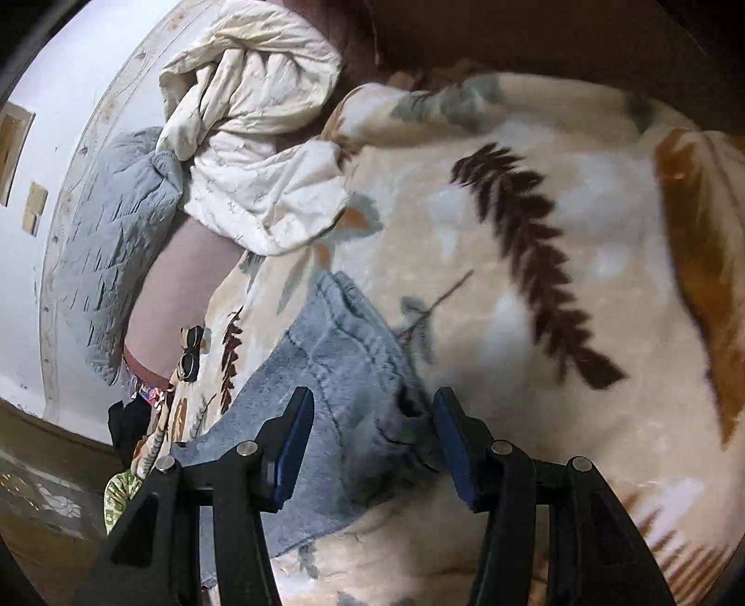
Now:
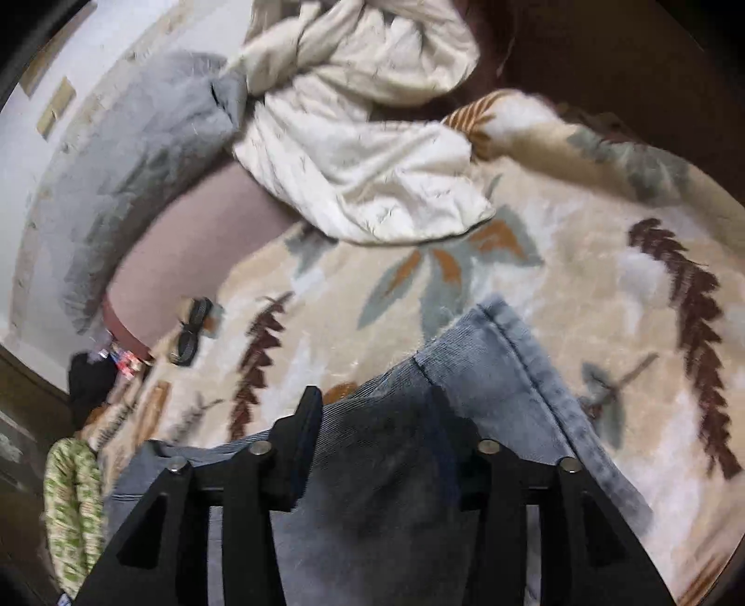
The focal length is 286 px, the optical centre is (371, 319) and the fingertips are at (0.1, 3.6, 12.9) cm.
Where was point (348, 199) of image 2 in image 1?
[268, 223]
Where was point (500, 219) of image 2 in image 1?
[351, 204]
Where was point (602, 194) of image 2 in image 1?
[438, 143]
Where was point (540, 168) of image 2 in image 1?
[390, 144]
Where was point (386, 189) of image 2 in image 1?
[284, 208]
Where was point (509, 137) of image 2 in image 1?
[357, 130]
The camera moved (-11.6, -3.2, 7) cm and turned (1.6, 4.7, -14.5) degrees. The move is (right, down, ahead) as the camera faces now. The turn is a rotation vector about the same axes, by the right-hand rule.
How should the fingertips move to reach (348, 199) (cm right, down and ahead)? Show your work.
Same point in image 1: (268, 223)
Lens distortion: too large to triangulate
Depth ≈ 28.9 cm
Right of the camera ≈ -2.5 cm
Down from the camera ≈ -13.0 cm
From the fingertips = (right, down, depth) − fingertips = (-2.5, -13.0, 28.9) − (0.1, 3.6, 12.9) = (-2.6, -16.6, 16.0) cm
Would the fingertips close on that exact spot? no
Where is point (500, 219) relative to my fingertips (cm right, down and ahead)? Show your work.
Same point in image 1: (351, 204)
Lens distortion: too large to triangulate
Depth ≈ 20.1 cm
Right of the camera ≈ 10.3 cm
Down from the camera ≈ -8.0 cm
From the fingertips = (right, down, depth) − fingertips = (10.3, -8.0, 20.1) − (0.1, 3.6, 12.9) = (10.2, -11.6, 7.2) cm
Would the fingertips close on that exact spot? no
